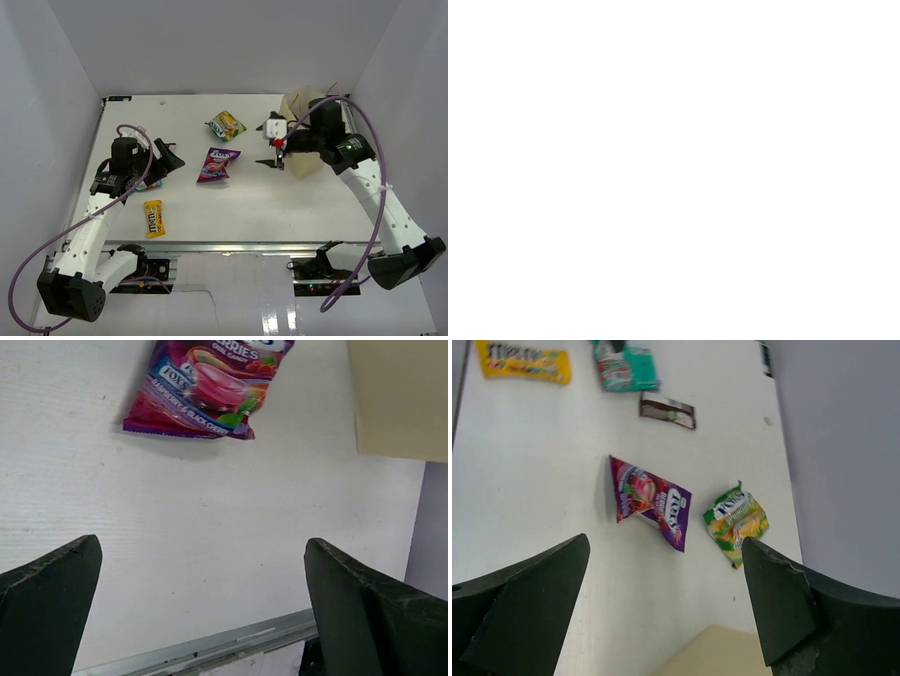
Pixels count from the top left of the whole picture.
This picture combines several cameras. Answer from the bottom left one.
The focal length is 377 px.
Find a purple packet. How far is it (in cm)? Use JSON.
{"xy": [212, 356], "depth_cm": 32.9}
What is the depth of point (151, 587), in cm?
37.5
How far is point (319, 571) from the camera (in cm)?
12.8
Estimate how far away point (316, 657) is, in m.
0.58
